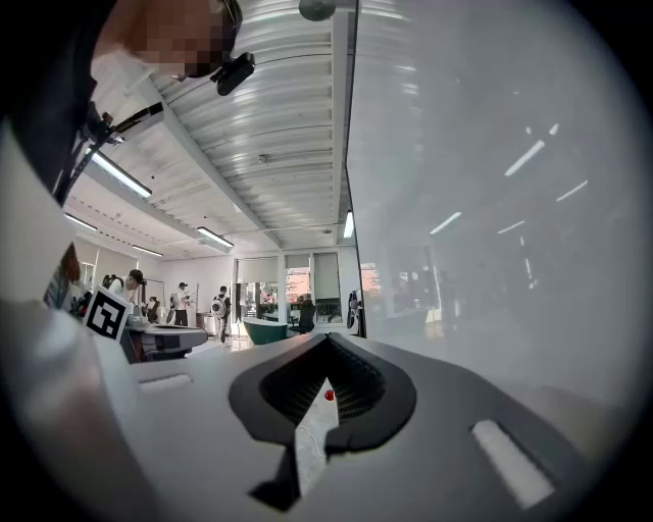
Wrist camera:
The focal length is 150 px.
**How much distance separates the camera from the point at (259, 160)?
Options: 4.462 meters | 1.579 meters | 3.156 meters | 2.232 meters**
1.579 meters

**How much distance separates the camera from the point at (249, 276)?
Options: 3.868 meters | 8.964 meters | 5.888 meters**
3.868 meters

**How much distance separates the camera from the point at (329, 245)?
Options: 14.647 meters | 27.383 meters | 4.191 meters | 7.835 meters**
4.191 meters

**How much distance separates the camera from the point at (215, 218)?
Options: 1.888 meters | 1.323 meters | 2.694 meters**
2.694 meters

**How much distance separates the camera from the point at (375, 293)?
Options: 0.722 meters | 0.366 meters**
0.366 meters

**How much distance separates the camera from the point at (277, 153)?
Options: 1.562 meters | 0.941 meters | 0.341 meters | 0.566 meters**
1.562 meters

